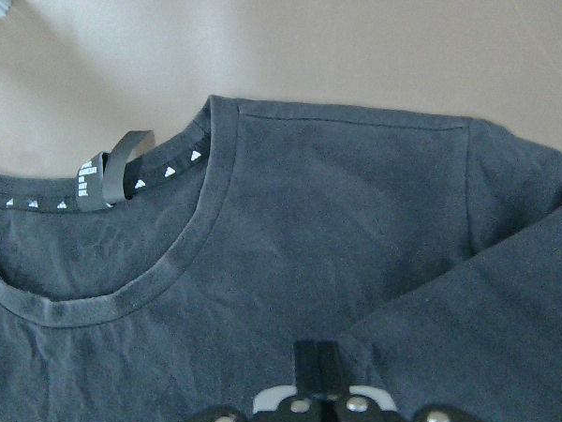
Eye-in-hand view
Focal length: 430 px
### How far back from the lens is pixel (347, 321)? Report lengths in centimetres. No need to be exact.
~21 cm.

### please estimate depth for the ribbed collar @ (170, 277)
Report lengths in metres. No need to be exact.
~0.24 m.

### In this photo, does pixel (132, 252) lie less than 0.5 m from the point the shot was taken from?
Yes.

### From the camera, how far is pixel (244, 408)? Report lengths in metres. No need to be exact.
~0.21 m.

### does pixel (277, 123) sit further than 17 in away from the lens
No.

